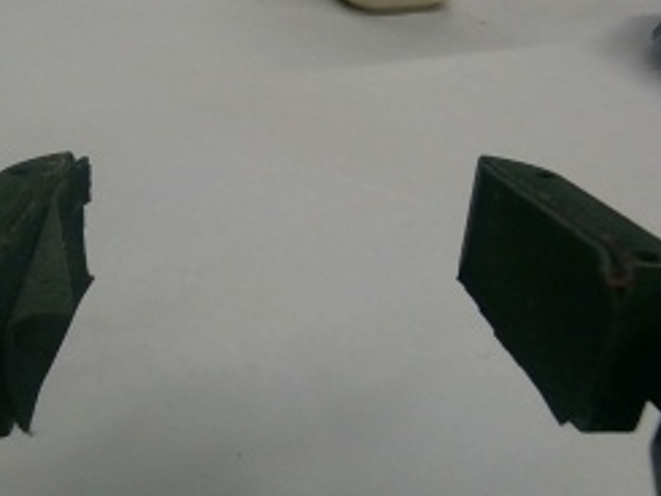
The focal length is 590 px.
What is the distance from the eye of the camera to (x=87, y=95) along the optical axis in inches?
8.89

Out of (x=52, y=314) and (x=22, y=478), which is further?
(x=22, y=478)

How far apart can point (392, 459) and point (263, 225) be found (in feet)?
0.279

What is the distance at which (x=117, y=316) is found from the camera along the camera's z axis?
15.6cm

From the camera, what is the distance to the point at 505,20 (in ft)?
1.208

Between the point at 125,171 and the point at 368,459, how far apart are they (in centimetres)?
12.4

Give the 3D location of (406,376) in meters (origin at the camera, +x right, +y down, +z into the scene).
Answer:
(0.020, 0.035, 0.166)

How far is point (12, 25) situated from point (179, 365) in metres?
0.202

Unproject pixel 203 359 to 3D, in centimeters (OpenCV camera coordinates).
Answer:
(-3.4, 3.0, 15.3)

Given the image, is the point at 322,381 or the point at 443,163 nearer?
the point at 322,381

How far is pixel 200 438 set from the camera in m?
0.138

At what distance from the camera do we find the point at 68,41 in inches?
9.96

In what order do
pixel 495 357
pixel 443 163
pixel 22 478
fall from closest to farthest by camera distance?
pixel 22 478, pixel 495 357, pixel 443 163

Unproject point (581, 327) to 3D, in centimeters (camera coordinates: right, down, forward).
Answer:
(3.4, 1.1, 8.5)

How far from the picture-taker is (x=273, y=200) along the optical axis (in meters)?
0.205

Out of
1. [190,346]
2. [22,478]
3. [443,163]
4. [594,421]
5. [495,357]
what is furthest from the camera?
[443,163]

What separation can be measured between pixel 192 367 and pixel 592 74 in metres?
0.282

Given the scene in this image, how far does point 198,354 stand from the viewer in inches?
6.07

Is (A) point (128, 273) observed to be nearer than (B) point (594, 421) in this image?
No

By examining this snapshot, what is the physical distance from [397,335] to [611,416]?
9.1 centimetres

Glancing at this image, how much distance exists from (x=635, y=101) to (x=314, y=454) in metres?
0.268

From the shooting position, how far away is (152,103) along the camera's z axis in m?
0.231

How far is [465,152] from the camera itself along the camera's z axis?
25.3cm
